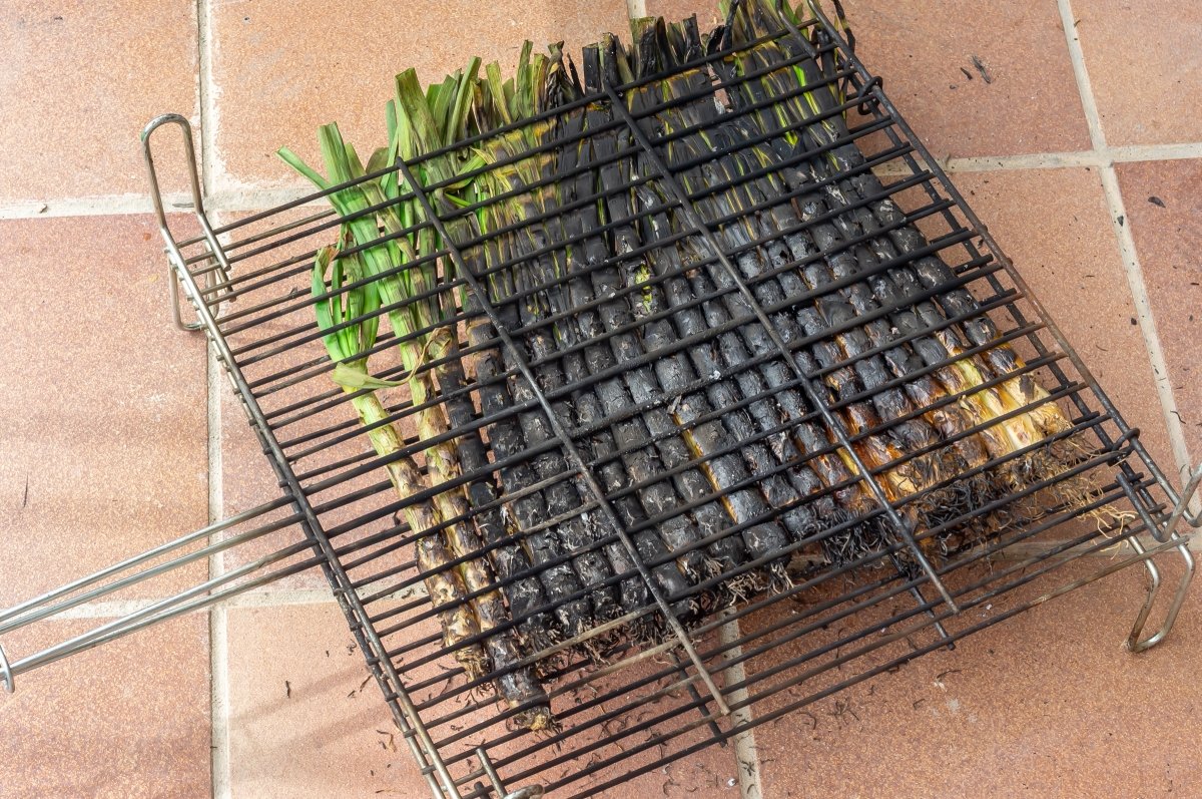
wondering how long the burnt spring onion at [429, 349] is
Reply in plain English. The estimate for the length of the burnt spring onion at [429, 349] is 40.2 centimetres.
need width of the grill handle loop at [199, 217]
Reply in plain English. The grill handle loop at [199, 217] measures 3.0 centimetres across.
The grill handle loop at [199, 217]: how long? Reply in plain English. Along its longest axis, the grill handle loop at [199, 217] measures 13.1 centimetres.
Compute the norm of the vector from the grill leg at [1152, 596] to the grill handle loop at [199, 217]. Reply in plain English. The distance separating the grill leg at [1152, 596] and the grill handle loop at [199, 217] is roughly 62.2 centimetres.
